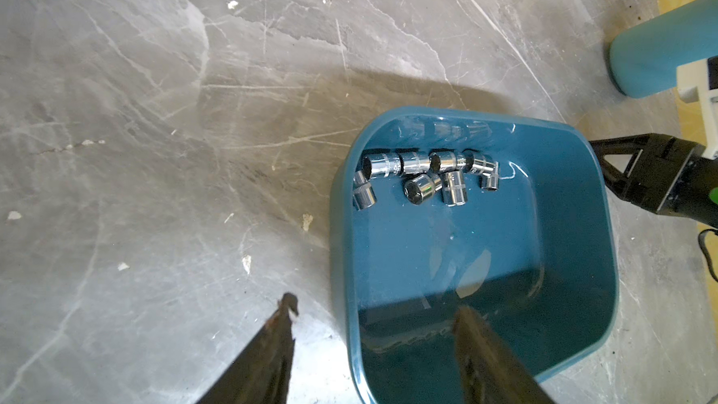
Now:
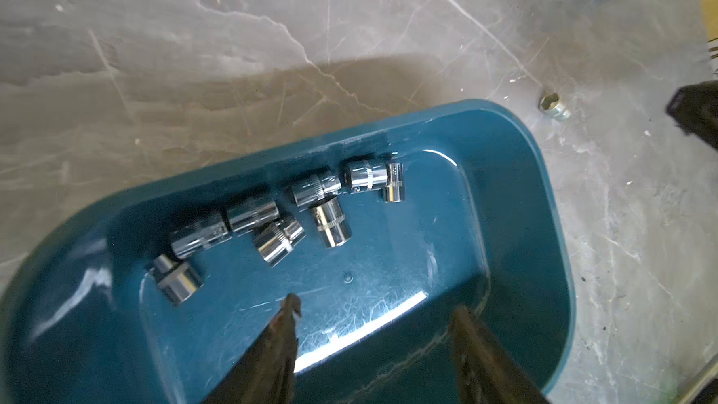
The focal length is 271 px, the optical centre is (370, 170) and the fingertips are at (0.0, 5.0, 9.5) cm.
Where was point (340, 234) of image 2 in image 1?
[461, 196]
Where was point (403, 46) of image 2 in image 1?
[500, 89]
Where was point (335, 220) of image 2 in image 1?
[460, 185]
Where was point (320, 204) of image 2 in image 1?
[451, 171]
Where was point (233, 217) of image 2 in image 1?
[405, 160]
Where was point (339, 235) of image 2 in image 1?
[460, 196]
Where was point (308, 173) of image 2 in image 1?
[446, 149]
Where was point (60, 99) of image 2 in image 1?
[313, 54]
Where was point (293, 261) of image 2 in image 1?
[427, 207]
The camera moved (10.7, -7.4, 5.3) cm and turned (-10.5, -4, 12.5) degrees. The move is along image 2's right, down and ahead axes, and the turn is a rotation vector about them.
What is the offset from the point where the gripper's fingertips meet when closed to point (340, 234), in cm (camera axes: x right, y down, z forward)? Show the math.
Match in image 1: (461, 196)
Lens distortion: small
With the camera's turn undone = (461, 196) rotated by (10.5, 4, -12.5) degrees = (481, 123)
Parallax in x = 481 - 340 = 141 px
Pixels from centre = 481 - 370 = 111 px
Depth = (focal length * move right - pixels from centre * move ahead) / parallax = (271 * 10.7 - 111 * 5.3) / 141 = (2899.7 - 588.3) / 141 = 2311.4 / 141 = 16.4 cm
Right of the camera: about -1.8 cm
Down from the camera: about 3.6 cm
From the fingertips = (right, down, depth) - fingertips = (-1.8, 3.6, 16.4) - (0.0, 5.0, 9.5) = (-1.8, -1.4, 6.9) cm
Between the fingers? no
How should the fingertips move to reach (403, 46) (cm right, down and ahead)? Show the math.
Match in image 1: (500, 89)
Lens distortion: small
With the camera's turn undone = (500, 89) rotated by (10.5, 4, -12.5) degrees = (508, -6)
Parallax in x = 508 - 403 = 105 px
Pixels from centre = 508 - 370 = 138 px
Depth = (focal length * move right - pixels from centre * move ahead) / parallax = (271 * 10.7 - 138 * 5.3) / 105 = (2899.7 - 731.4) / 105 = 2168.3 / 105 = 20.7 cm
Right of the camera: about 2.5 cm
Down from the camera: about -8.8 cm
From the fingertips = (right, down, depth) - fingertips = (2.5, -8.8, 20.7) - (0.0, 5.0, 9.5) = (2.5, -13.8, 11.2) cm
Between the fingers? no
